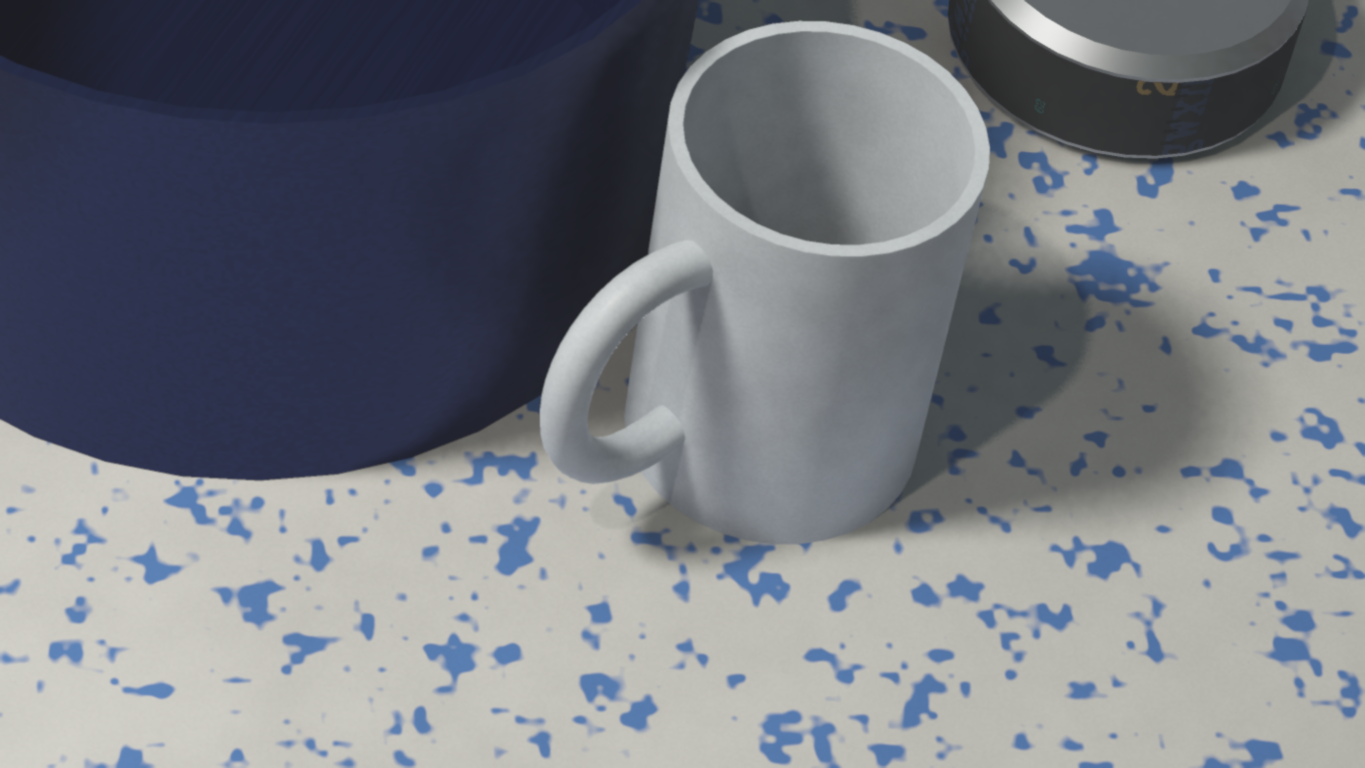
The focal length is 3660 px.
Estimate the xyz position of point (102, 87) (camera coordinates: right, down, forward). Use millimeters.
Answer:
(-136, -70, 859)

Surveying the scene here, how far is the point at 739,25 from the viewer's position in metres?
0.901

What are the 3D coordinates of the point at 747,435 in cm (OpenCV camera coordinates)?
(1.4, 1.1, 77.2)

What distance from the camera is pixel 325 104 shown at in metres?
0.863

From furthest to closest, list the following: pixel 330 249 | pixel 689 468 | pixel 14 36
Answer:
pixel 14 36 > pixel 689 468 > pixel 330 249

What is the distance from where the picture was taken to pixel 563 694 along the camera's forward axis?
767mm

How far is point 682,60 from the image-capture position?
79.3 centimetres

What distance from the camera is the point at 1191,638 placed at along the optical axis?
794mm

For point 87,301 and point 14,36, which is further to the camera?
point 14,36

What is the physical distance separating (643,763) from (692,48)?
21.1cm

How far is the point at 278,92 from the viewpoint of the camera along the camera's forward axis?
864 mm

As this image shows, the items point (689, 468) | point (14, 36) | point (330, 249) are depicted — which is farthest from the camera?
point (14, 36)

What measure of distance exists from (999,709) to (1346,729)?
0.075 metres

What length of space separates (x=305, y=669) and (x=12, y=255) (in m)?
0.105

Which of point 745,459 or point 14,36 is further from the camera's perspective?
point 14,36

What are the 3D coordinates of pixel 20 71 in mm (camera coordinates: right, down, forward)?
(-128, -60, 706)

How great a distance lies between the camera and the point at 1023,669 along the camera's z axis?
2.572ft

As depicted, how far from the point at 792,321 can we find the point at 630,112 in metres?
0.060

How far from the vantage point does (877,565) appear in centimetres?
79.8

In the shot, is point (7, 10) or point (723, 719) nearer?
point (723, 719)

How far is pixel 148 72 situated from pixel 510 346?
0.429 feet

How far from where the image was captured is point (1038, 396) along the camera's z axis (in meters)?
0.834

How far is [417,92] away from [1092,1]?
0.162m
